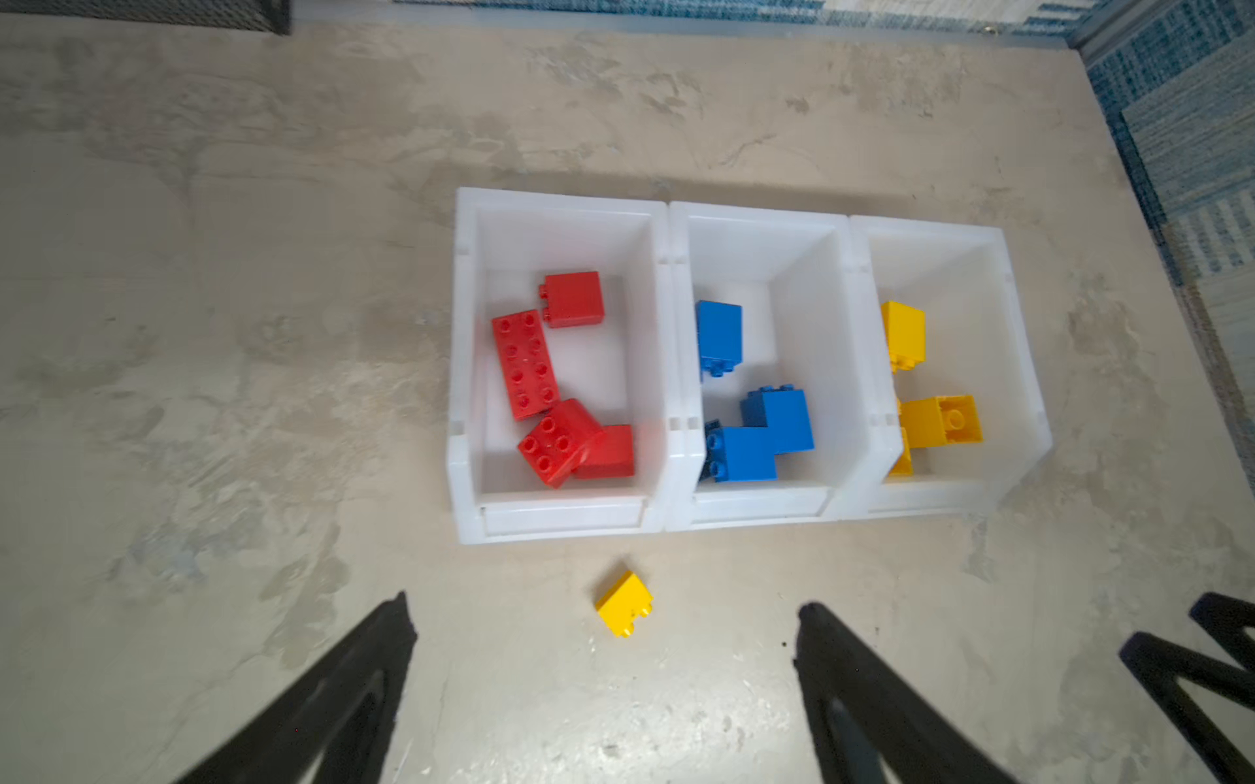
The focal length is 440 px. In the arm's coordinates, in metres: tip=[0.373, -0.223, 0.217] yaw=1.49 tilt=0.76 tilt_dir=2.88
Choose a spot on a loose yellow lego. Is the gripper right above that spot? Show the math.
Loose yellow lego: at (624, 604)
Going straight down, the gripper lands at: (546, 554)
Gap right in the picture ≈ 0.047 m
Gap up in the picture ≈ -0.026 m
Picture right, in the arm's axes = (cos(yaw), sin(yaw)) = (cos(1.49), sin(1.49)) = (0.081, 0.997)
Picture up, in the arm's axes = (-sin(yaw), cos(yaw)) = (-0.997, 0.081)
Move = gap right * picture right + gap up * picture up = 0.047 * (0.081, 0.997) + (-0.026) * (-0.997, 0.081) = (0.030, 0.045) m
New position = tip + move = (0.373, -0.223) + (0.030, 0.045) = (0.403, -0.178) m
Distance to move = sqrt(0.030^2 + 0.045^2) = 0.054 m
Lined up (within 0.02 m)? 0.054 >= 0.02, so no
